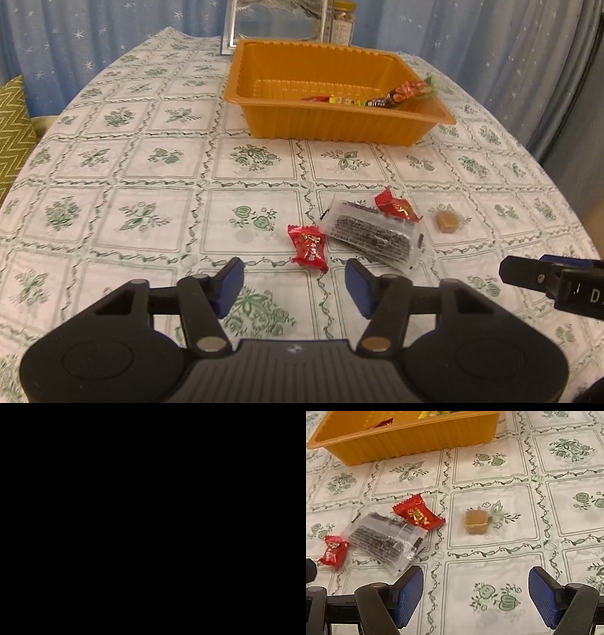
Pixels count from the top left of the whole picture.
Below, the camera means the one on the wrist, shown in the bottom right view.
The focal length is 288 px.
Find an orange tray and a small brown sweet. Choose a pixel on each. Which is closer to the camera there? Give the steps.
Orange tray: at (408, 449), depth ≈ 36.1 cm
Small brown sweet: at (476, 523), depth ≈ 26.1 cm
Comparison: 26.1 < 36.1
Closer: small brown sweet
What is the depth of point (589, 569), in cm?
21.6
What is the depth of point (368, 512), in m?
0.311
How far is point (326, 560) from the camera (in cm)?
25.3
